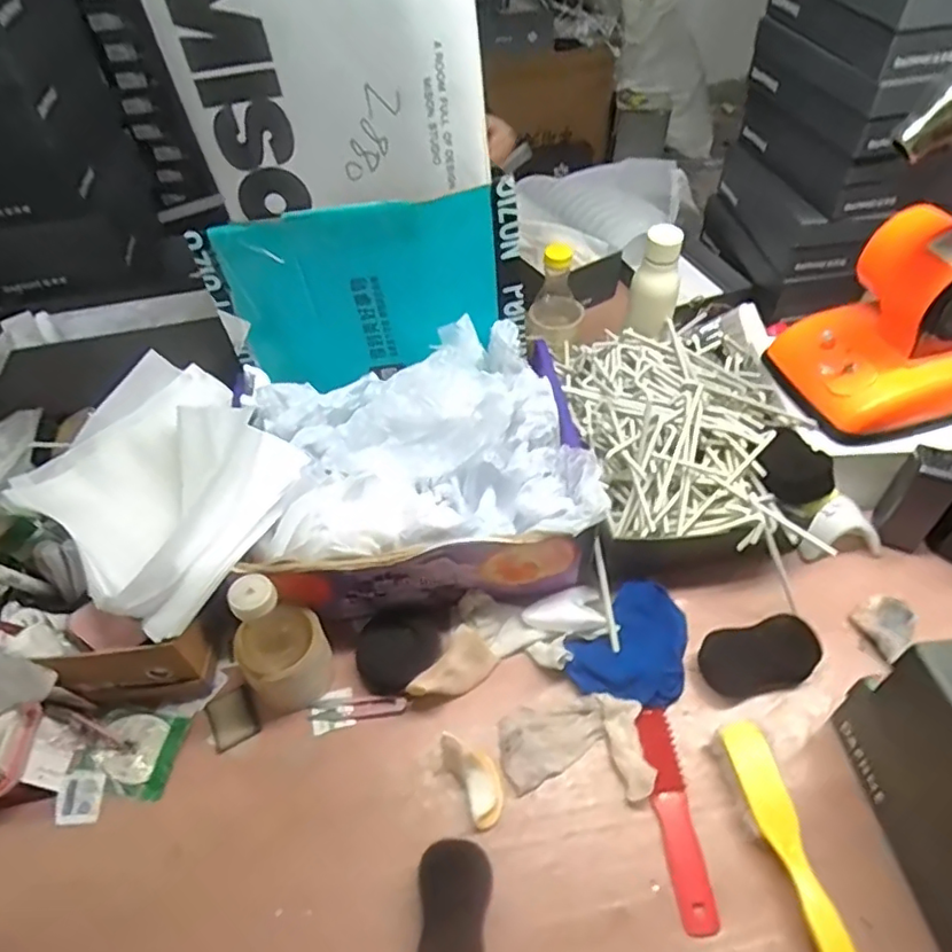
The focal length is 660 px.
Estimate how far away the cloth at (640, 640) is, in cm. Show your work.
Edge pixels: (644, 580), (644, 708)
Real size: about 14.2 cm
Size in the image = 708 - 580 = 128 px
Distance from the camera = focal length * real size / size in the image = 660 * 14.2 / 128 = 73.2 cm
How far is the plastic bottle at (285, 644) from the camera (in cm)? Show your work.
Edge pixels: (244, 575), (310, 706)
Real size: about 14.9 cm
Size in the image = sqrt((310 - 244)^2 + (706 - 575)^2) = 147 px
Distance from the camera = focal length * real size / size in the image = 660 * 14.9 / 147 = 66.9 cm
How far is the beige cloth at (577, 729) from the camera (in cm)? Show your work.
Edge pixels: (502, 770), (654, 770)
Real size: about 15.4 cm
Size in the image = 654 - 502 = 152 px
Distance from the camera = focal length * real size / size in the image = 660 * 15.4 / 152 = 66.9 cm
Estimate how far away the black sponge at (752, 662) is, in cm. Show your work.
Edge pixels: (700, 673), (820, 642)
Real size: about 13.3 cm
Size in the image = sqrt((820 - 700)^2 + (673 - 642)^2) = 124 px
Distance from the camera = focal length * real size / size in the image = 660 * 13.3 / 124 = 70.8 cm
